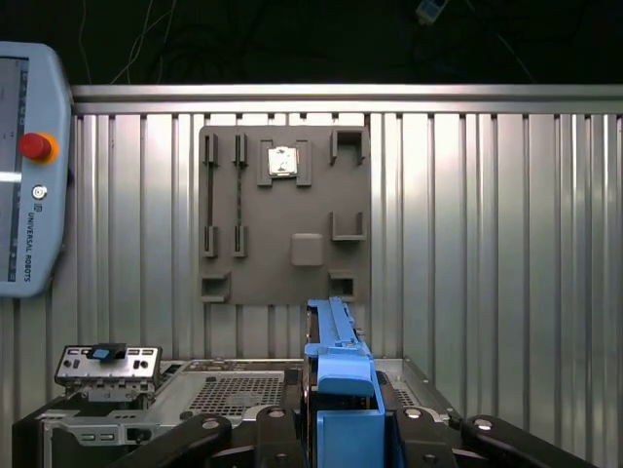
What is the direct line distance between pixel [384, 203] and pixel [451, 197] (cm)? Going straight from pixel [384, 203] to pixel [451, 197] covers 8.4 cm.
Is pixel [115, 174] at less than 98 cm from the camera? (Y/N) Y.
What's the camera's distance to pixel [380, 334] (cm)? The depth of pixel [380, 334] is 47.4 cm.
What's the spatial distance between pixel [380, 334] and pixel [406, 21] (cm)? The straight-line distance between pixel [380, 334] and pixel [406, 21] is 121.4 cm.
More than 62 cm between the camera and pixel [451, 197]? (Y/N) N.
Quick check: how far is pixel [571, 374] from pixel [236, 228] (cm)? The 3D distance between pixel [571, 374] and pixel [236, 228] comes to 45.1 cm.
What's the range from the camera to pixel [406, 21] (cm)? The range from the camera to pixel [406, 21] is 130.1 cm.
Depth to pixel [236, 228], please. Use cm. Pixel [236, 228] appears at a camera distance of 44.8 cm.
